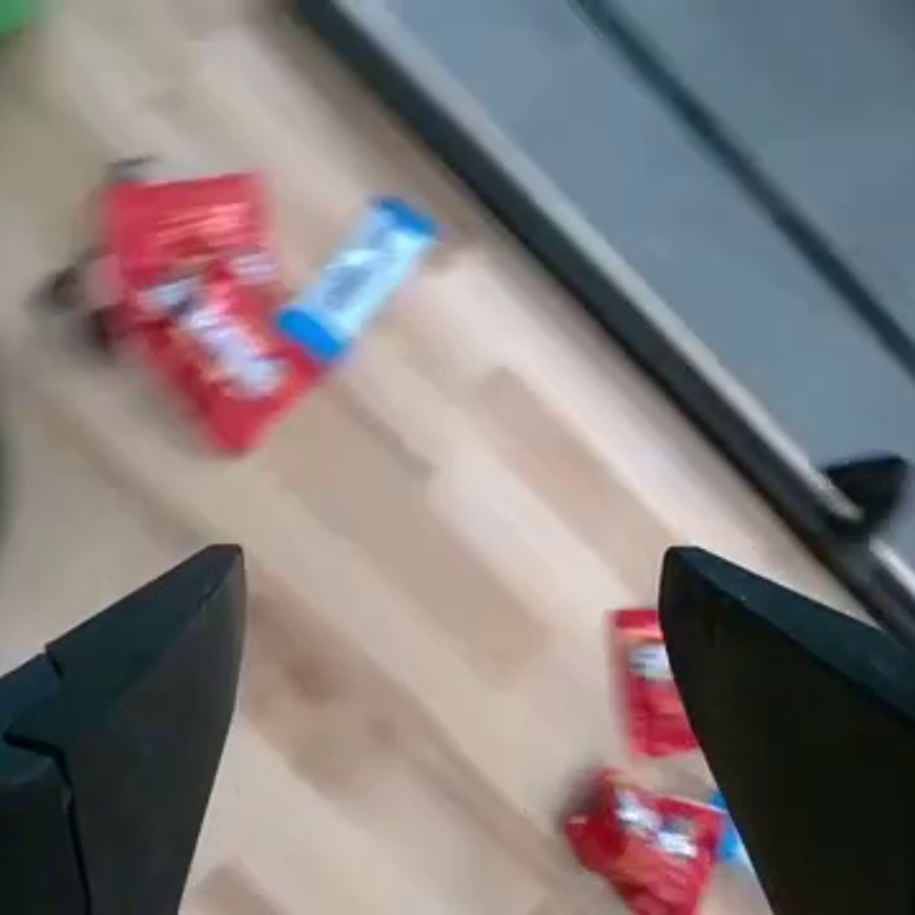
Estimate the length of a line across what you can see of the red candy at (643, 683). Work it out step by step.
Actual size: about 7.3 cm
Edge pixels: (620, 610), (666, 753)
Apparent size = sqrt((666 - 620)^2 + (753 - 610)^2) = 150 px
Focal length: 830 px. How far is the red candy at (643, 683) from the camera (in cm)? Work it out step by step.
Depth = focal length * actual size / apparent size = 830 * 7.3 / 150 = 40.4 cm
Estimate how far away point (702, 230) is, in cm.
157.6
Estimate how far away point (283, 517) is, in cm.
38.5
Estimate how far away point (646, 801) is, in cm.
39.0
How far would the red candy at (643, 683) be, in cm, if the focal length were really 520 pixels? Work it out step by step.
Depth = focal length * actual size / apparent size = 520 * 7.3 / 150 = 25.3 cm
